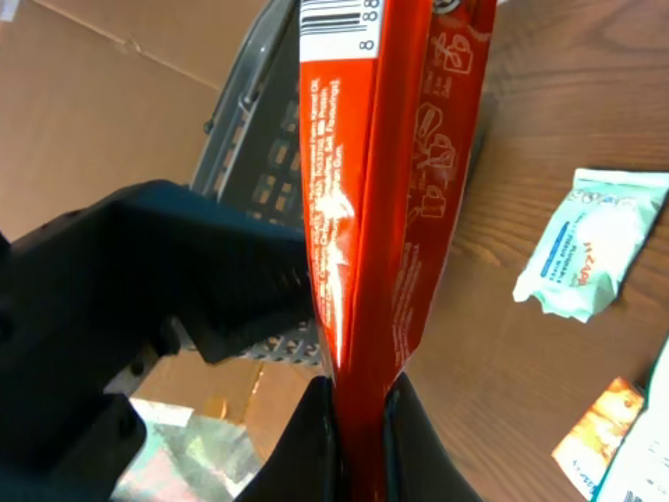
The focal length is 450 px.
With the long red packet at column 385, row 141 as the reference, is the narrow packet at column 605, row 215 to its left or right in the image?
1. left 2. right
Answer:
2. right
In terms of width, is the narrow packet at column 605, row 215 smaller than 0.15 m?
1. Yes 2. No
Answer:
1. Yes
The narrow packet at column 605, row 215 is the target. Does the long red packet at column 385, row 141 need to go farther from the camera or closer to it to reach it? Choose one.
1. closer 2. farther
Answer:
2. farther
